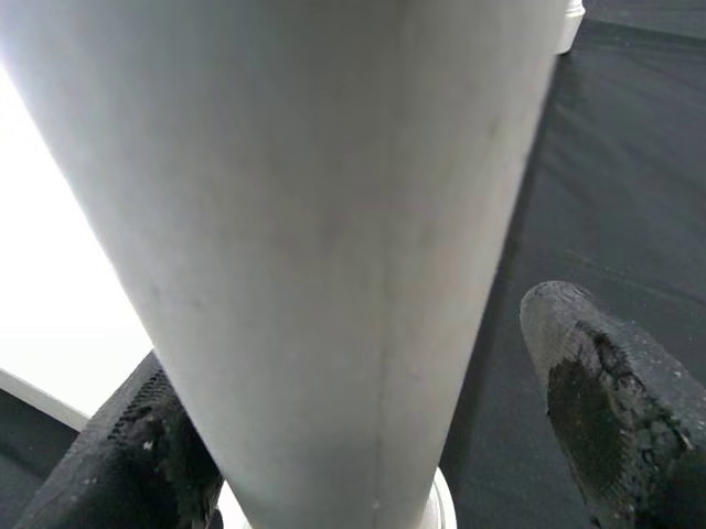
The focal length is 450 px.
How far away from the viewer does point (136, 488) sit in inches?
2.36

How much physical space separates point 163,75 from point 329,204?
17 millimetres

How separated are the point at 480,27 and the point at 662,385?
5.6 cm

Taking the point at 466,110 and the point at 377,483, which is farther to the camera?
the point at 377,483

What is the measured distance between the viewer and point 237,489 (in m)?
0.071

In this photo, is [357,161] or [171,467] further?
[171,467]

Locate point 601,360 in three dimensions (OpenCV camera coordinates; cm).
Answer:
(4.0, 1.6, 6.9)

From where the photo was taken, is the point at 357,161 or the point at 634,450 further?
the point at 634,450

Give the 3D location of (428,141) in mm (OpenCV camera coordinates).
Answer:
(7, -10, 39)

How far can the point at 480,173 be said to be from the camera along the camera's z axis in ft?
0.146

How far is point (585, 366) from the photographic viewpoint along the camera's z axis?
7.3 cm

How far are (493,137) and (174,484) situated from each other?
2.48 inches

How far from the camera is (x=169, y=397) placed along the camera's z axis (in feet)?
0.214

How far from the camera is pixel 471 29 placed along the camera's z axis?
0.035 m

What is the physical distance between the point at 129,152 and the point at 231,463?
48 millimetres

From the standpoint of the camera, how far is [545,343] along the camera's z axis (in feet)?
0.281

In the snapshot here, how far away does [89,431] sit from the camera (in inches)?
2.40

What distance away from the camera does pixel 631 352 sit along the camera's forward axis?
6.7cm

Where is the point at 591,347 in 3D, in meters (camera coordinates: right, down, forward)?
(0.039, 0.014, 0.071)

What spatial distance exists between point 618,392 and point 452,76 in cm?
5.5
